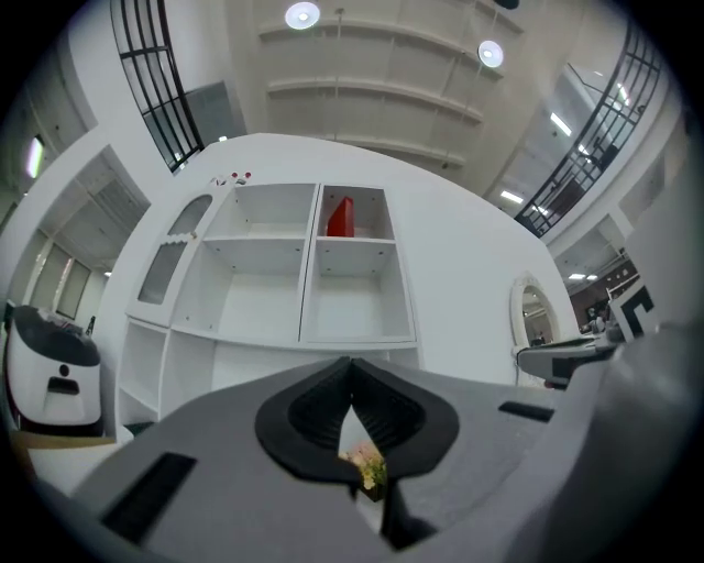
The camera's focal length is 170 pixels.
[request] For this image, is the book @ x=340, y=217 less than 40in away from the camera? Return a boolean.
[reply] true
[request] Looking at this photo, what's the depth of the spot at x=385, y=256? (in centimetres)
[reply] Approximately 59cm.
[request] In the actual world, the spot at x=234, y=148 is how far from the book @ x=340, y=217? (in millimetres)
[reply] Looks like 1996mm.
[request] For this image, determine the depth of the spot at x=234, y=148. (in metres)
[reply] The depth is 1.42m.
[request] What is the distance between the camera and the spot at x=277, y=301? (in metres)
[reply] About 0.65m from the camera.
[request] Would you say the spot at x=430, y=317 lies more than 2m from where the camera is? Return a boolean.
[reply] false
